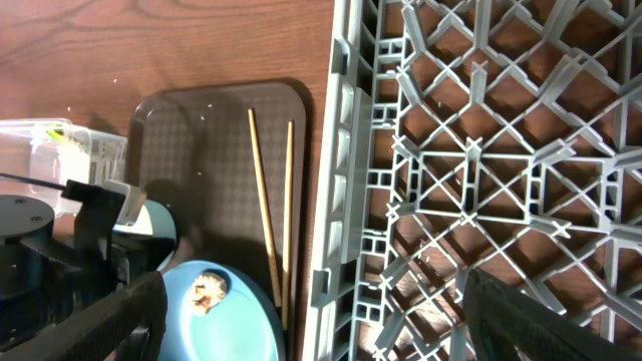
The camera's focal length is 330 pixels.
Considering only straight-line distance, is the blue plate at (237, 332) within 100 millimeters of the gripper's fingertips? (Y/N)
N
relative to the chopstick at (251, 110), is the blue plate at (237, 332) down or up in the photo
down
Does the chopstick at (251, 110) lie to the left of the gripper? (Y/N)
Y
